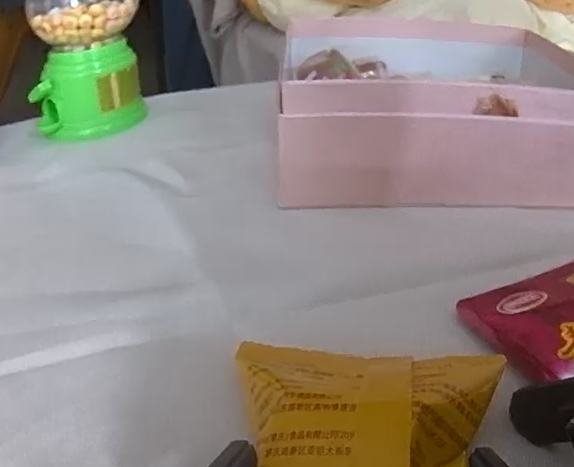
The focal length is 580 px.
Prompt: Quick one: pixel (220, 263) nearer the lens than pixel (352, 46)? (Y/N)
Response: Y.

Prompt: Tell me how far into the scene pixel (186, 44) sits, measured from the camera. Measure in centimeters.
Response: Pixel (186, 44) appears at a camera distance of 163.8 cm.

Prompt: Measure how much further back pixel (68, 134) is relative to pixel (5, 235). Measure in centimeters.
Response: The depth gap between pixel (5, 235) and the farther pixel (68, 134) is 12.3 cm.

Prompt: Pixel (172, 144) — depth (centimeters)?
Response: The camera depth at pixel (172, 144) is 38.6 cm.

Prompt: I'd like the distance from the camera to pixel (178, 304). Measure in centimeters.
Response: Pixel (178, 304) lies at roughly 23.1 cm from the camera.

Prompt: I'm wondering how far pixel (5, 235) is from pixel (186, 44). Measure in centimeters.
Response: The segment joining pixel (186, 44) and pixel (5, 235) has a length of 146.4 cm.

